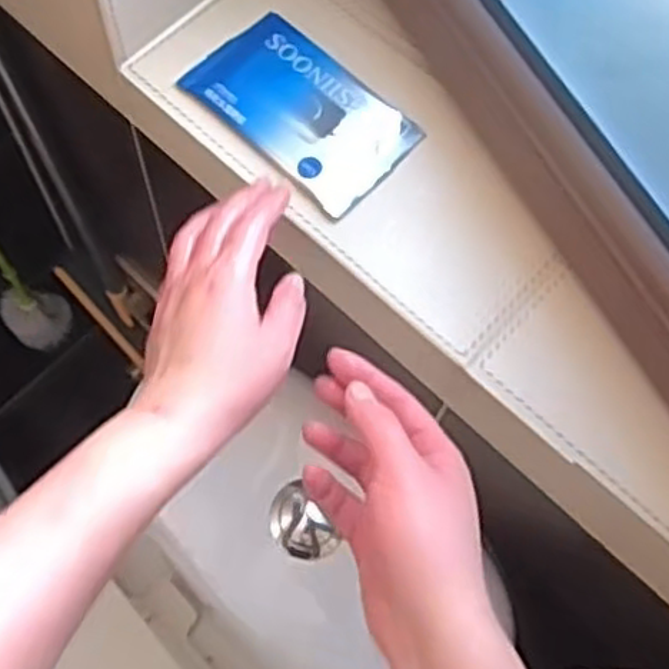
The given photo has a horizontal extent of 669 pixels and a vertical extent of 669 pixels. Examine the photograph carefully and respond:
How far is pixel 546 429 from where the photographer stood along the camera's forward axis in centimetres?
50.8

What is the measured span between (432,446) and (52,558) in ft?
0.60

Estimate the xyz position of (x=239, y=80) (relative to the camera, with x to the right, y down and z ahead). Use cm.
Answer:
(-6.3, -16.8, 57.3)

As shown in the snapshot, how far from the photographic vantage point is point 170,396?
0.43m

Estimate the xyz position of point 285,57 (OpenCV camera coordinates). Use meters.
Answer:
(-0.033, -0.184, 0.575)

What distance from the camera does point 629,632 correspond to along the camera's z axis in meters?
0.72

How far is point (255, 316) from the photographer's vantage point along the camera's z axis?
0.46 meters

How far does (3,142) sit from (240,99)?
1.830 ft

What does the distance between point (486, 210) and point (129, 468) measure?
29.5cm

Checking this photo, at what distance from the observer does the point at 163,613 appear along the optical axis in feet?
3.20

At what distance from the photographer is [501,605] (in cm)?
67.7

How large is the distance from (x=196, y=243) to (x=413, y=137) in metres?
0.17

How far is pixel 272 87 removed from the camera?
0.57 meters

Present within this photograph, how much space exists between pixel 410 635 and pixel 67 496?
15.7 centimetres

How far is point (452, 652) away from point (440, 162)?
32.3cm

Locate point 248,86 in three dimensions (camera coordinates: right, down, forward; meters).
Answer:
(-0.057, -0.164, 0.572)

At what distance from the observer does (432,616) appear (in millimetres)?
397

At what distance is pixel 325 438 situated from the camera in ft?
1.58
